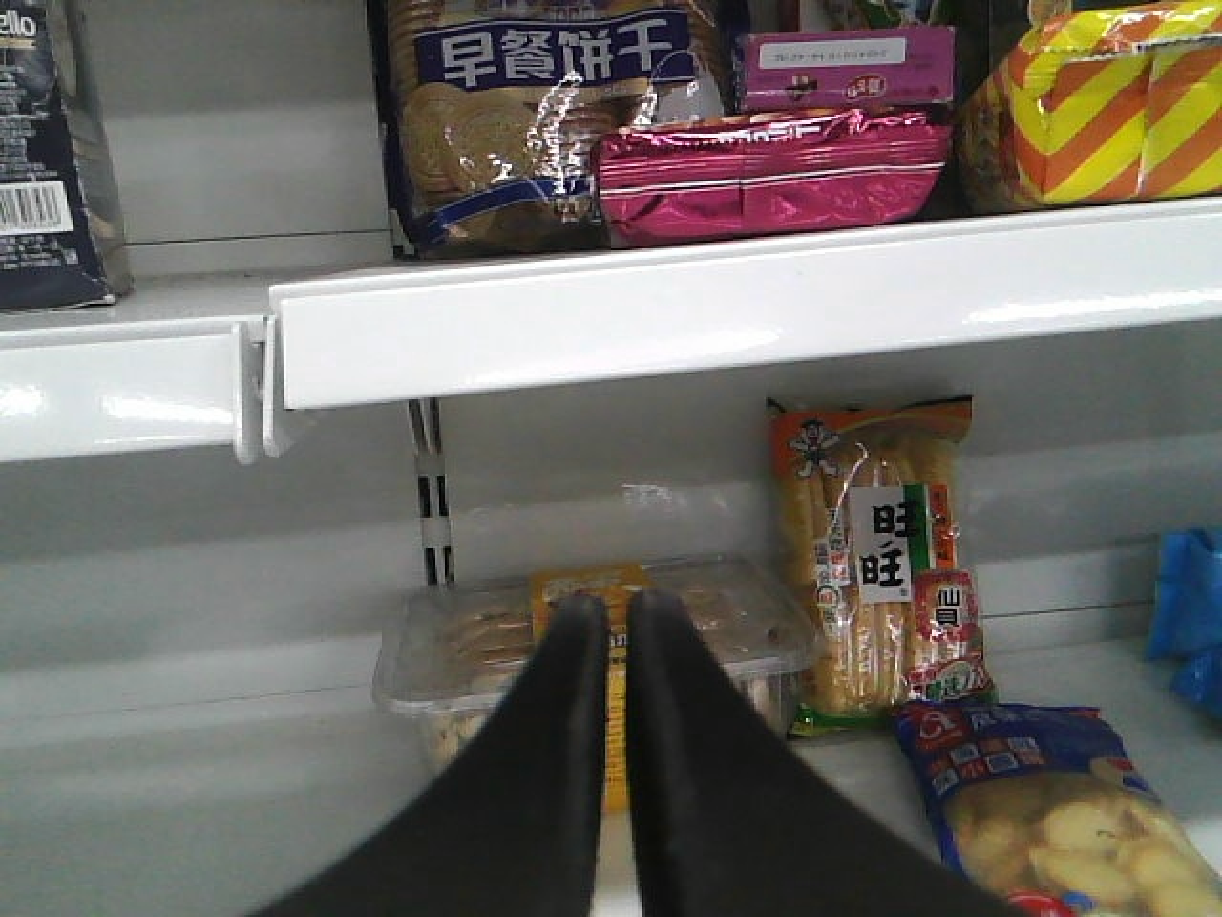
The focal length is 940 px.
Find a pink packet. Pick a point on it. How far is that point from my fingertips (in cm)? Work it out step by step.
Where the fingertips would meet: pixel (616, 666), depth ~ 12.0 cm
Pink packet: pixel (791, 170), depth ~ 33.1 cm
Forward = object depth - fingertip depth = 33.1 - 12.0 = 21.1 cm
Right of the fingertips ~ 6.2 cm
Down from the fingertips ~ -12.2 cm
Total distance = sqrt(forward**2 + right**2 + down**2) = sqrt(21.1**2 + 6.2**2 + (-12.2)**2) = 25.1 cm
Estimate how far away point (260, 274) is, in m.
0.49
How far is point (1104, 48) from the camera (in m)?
0.28
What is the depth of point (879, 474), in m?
0.58
